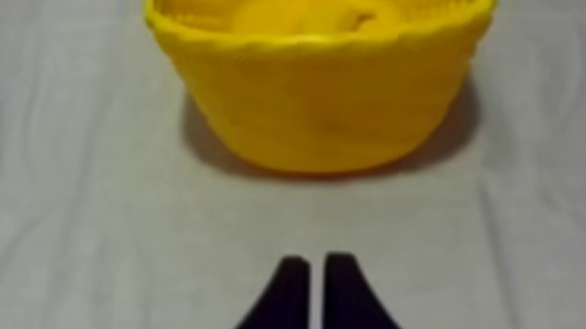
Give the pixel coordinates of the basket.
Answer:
[329, 100]

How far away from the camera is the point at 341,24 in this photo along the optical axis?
440 mm

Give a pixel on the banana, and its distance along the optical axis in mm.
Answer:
(305, 15), 451 mm

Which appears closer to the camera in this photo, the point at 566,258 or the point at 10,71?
the point at 566,258

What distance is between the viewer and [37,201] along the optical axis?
343 mm

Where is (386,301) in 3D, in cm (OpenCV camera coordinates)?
(4.4, 6.6, 28.8)

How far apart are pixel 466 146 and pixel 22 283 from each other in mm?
264

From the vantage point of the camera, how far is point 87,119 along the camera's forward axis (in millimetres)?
388

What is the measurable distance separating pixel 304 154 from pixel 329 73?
0.06 m

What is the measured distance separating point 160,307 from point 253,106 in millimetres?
109

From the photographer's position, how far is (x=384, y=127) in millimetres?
313

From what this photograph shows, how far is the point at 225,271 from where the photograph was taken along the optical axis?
30.6cm

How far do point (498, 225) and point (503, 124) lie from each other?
0.259 ft

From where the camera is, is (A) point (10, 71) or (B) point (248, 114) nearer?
(B) point (248, 114)

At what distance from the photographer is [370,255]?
1.011 ft

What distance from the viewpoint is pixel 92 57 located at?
432mm

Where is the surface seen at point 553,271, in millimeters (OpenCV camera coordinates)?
(133, 55, 293)

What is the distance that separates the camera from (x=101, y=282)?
304 mm

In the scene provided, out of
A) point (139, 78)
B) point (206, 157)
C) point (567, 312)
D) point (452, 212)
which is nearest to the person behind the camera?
point (567, 312)
